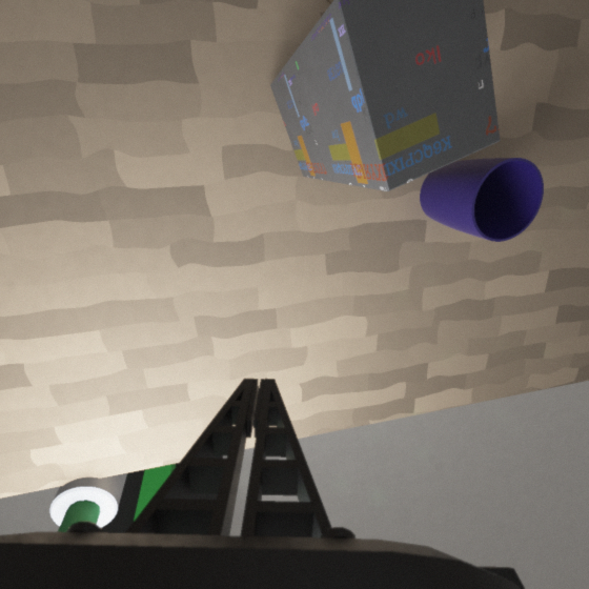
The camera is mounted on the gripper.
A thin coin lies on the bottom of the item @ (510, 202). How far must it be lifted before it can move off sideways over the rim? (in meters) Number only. 0.111
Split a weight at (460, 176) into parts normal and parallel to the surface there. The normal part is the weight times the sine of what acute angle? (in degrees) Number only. 1
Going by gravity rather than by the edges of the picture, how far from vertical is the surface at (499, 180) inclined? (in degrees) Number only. 3
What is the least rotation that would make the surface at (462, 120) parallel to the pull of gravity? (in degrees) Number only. 90
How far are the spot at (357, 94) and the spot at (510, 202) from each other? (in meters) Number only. 0.316
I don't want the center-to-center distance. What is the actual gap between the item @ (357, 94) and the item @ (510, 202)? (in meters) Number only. 0.093
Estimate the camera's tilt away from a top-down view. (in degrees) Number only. 24
